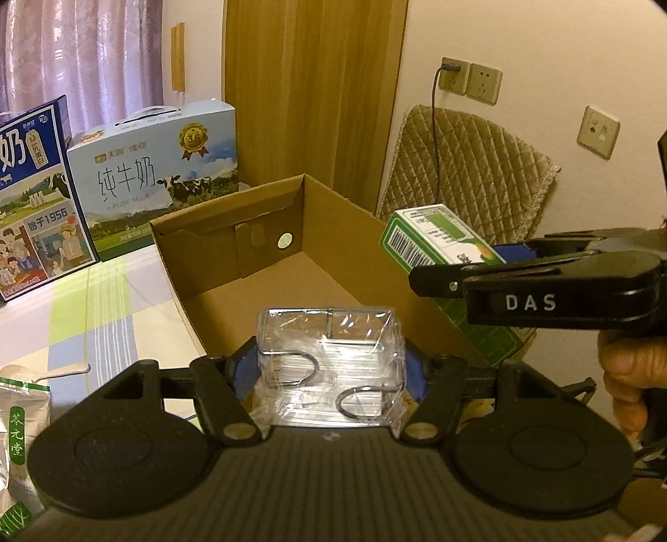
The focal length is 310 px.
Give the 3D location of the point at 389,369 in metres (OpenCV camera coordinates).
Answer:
(0.025, 0.044, 0.129)

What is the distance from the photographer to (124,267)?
0.413 meters

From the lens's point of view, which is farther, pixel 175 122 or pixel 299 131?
pixel 299 131

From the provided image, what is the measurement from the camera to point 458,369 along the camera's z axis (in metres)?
0.088

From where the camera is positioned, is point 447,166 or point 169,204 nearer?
point 169,204

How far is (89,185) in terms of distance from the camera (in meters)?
0.339

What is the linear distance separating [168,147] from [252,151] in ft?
0.870

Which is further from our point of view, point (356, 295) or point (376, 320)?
point (356, 295)

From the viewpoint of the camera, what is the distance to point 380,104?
0.770 m

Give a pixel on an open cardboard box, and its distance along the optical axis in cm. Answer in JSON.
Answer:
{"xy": [267, 259], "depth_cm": 43.4}

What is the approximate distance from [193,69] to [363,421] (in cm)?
84.8

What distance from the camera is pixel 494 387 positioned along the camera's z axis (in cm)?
8.2

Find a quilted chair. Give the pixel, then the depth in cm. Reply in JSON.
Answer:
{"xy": [471, 167], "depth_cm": 62.9}

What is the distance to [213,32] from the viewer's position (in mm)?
474

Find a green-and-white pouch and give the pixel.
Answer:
(21,425)

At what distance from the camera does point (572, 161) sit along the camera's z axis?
0.475 m

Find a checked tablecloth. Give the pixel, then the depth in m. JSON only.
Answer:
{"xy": [104, 300], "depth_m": 0.358}

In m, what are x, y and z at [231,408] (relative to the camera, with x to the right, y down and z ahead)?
(-0.025, 0.035, 0.068)

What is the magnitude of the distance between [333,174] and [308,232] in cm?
43.4

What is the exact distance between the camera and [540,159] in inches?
19.45

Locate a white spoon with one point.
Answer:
[63,371]

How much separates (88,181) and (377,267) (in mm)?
422

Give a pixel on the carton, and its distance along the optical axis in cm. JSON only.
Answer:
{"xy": [430, 242], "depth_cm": 17.9}
